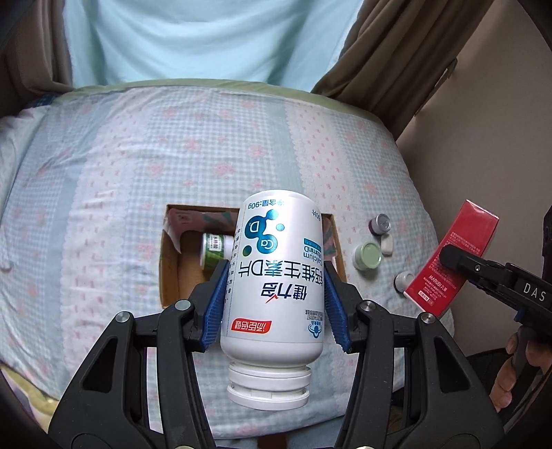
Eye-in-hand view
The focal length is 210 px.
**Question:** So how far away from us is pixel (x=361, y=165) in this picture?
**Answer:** about 64.0cm

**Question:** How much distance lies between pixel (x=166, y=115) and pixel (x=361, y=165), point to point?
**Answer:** about 62.5cm

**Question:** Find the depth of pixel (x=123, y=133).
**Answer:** about 45.5cm

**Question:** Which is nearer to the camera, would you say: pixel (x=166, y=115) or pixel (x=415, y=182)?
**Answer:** pixel (x=166, y=115)

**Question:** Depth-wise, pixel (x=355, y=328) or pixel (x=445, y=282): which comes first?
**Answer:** pixel (x=355, y=328)

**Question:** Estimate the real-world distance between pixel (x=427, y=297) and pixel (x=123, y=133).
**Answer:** about 70.3cm

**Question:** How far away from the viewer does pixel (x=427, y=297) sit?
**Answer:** about 13.0cm

